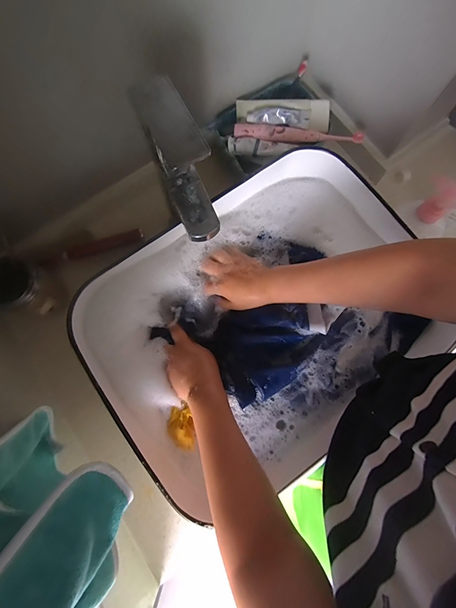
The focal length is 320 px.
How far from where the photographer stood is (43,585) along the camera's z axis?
7.90 inches

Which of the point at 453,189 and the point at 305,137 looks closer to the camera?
the point at 453,189

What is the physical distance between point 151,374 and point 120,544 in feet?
0.887

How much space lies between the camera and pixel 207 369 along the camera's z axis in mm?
462

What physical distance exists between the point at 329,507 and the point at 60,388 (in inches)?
19.85

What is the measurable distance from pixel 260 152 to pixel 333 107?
0.210m

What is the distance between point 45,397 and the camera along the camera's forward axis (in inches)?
21.04

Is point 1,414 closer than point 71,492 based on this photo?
No

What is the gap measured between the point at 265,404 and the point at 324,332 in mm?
144

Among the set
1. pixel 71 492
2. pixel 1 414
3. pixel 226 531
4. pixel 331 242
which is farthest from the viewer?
pixel 331 242

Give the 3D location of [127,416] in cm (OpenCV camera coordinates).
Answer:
(-14.2, 16.0, 44.6)

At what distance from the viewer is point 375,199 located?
1.636 ft

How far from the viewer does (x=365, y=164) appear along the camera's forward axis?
64.3 cm

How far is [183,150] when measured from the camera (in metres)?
0.315

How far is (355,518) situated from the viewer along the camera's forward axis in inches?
9.29

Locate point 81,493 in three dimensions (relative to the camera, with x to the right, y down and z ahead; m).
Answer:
(-0.119, 0.154, 0.256)

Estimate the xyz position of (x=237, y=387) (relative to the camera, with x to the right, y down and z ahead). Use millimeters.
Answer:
(14, 125, 472)

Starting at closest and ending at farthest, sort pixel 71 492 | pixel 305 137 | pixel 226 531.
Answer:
pixel 71 492, pixel 226 531, pixel 305 137

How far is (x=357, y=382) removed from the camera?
19.38 inches

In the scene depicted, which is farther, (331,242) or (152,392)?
(331,242)

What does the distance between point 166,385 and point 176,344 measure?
2.52 inches

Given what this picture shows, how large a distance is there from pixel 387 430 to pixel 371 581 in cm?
11.0

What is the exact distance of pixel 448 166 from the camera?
26.58 inches
